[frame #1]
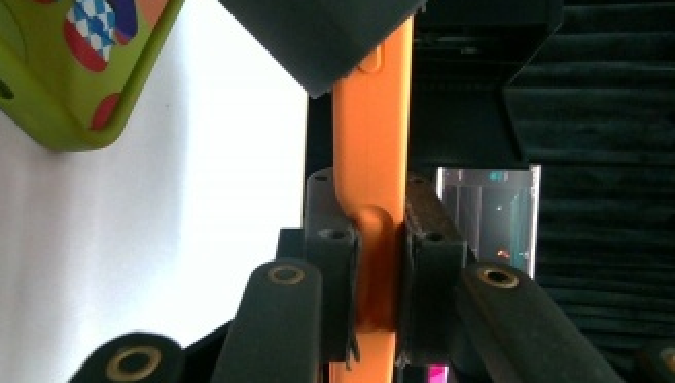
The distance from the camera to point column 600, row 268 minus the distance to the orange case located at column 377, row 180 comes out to 1.8 m.
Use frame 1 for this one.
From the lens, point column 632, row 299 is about 1.9 m away.
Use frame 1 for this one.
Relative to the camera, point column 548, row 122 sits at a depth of 1.8 m.
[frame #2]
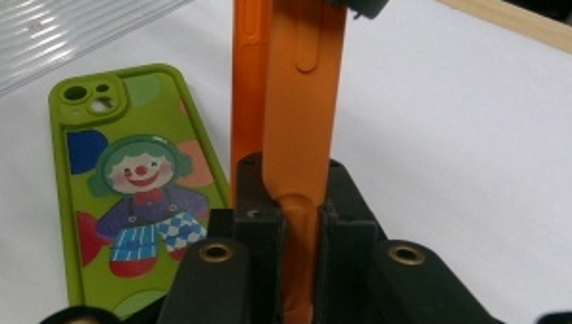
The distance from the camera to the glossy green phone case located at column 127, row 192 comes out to 0.2 m.
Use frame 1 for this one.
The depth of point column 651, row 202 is 1.8 m.
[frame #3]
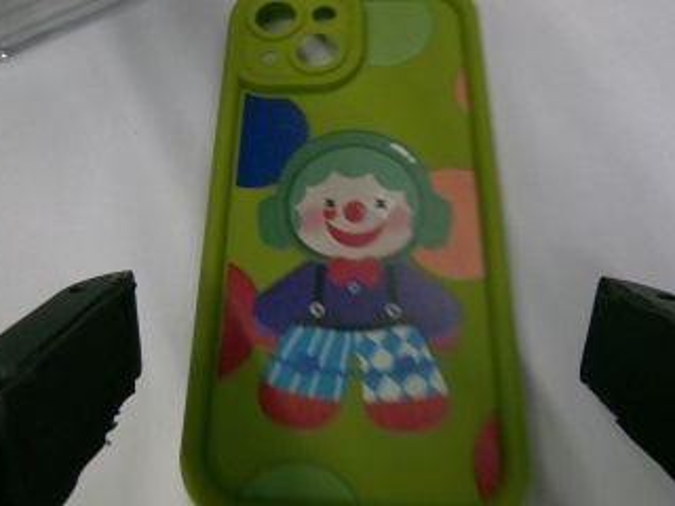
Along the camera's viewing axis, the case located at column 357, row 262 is 0.1 m out.
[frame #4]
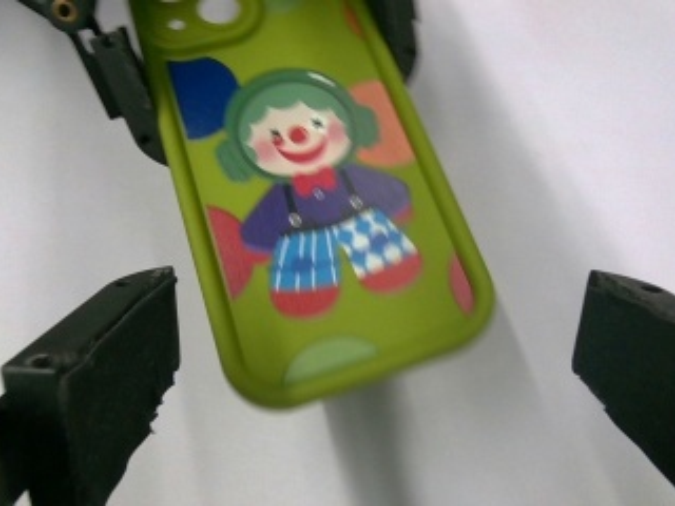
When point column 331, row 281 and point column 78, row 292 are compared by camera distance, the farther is point column 78, row 292.
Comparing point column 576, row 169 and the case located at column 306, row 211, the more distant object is point column 576, row 169.
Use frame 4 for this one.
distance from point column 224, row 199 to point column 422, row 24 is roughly 0.2 m
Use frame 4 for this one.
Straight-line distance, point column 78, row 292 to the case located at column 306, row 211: 0.1 m.
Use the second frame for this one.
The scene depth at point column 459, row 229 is 0.2 m.
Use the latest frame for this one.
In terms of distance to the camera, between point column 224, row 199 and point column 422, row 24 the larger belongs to point column 422, row 24.
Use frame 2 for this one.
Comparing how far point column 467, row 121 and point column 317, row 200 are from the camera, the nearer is point column 317, row 200.
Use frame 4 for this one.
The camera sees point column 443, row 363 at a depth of 0.2 m.
